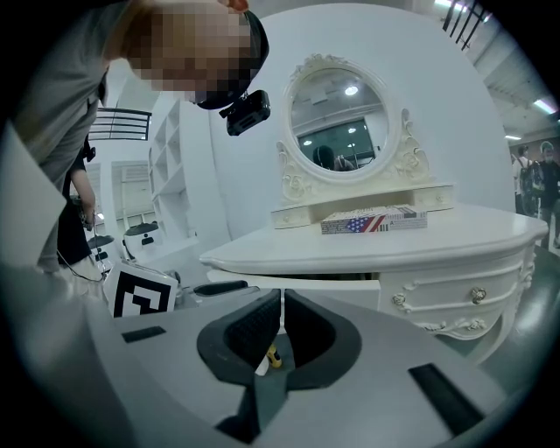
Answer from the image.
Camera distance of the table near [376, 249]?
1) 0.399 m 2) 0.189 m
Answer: 2) 0.189 m
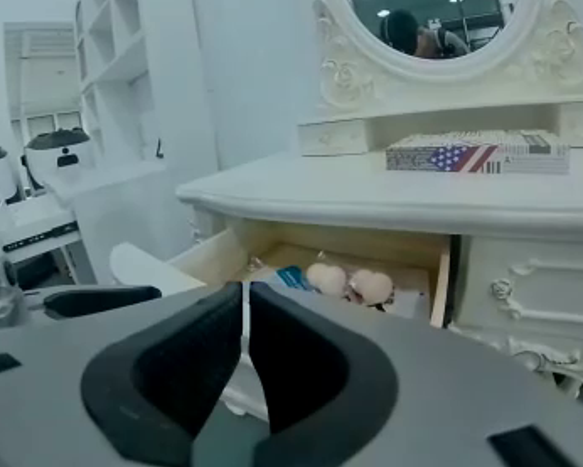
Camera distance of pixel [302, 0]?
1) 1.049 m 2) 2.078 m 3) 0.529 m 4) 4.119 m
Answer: 3) 0.529 m
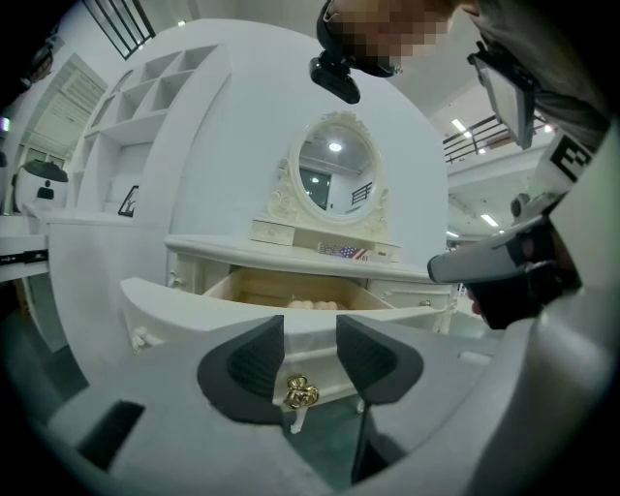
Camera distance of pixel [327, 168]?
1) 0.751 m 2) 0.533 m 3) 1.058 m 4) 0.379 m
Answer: 1) 0.751 m
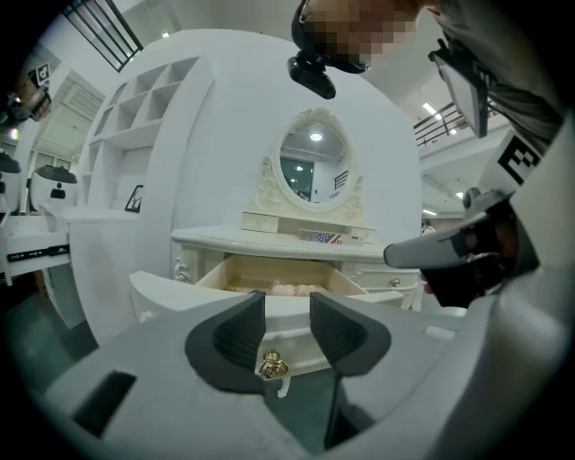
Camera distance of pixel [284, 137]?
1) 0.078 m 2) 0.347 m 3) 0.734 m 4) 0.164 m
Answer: 3) 0.734 m
